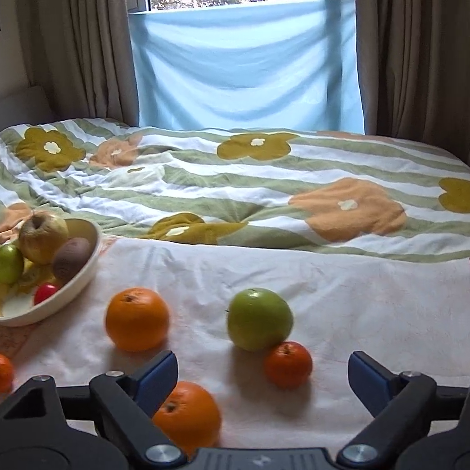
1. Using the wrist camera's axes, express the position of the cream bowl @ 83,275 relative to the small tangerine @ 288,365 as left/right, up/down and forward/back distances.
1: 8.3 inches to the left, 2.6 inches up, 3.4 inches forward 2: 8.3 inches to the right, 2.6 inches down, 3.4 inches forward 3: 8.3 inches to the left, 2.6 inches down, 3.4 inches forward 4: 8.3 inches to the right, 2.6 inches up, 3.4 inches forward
1: 8.3 inches to the left, 2.6 inches up, 3.4 inches forward
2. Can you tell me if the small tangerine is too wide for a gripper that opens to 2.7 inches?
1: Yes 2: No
2: No
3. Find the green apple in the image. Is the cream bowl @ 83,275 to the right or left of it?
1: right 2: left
2: left
